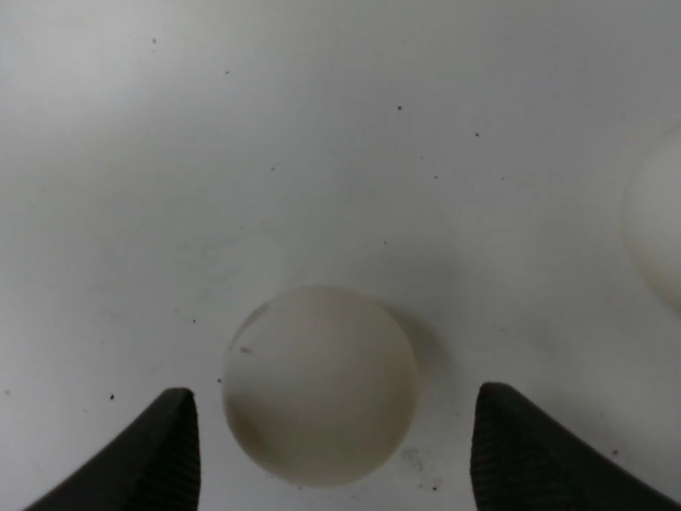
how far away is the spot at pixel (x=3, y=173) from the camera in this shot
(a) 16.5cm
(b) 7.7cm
(a) 16.5cm

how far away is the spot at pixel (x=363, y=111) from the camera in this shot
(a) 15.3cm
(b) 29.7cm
(a) 15.3cm

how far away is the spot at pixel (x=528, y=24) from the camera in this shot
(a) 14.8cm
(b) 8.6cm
(a) 14.8cm

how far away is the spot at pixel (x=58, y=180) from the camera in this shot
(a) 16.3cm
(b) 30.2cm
(a) 16.3cm

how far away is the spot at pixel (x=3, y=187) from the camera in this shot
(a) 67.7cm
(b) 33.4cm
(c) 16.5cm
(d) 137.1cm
(c) 16.5cm

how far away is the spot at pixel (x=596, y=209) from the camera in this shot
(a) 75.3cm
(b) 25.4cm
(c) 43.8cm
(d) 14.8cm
(d) 14.8cm

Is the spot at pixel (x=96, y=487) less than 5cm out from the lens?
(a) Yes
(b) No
(b) No

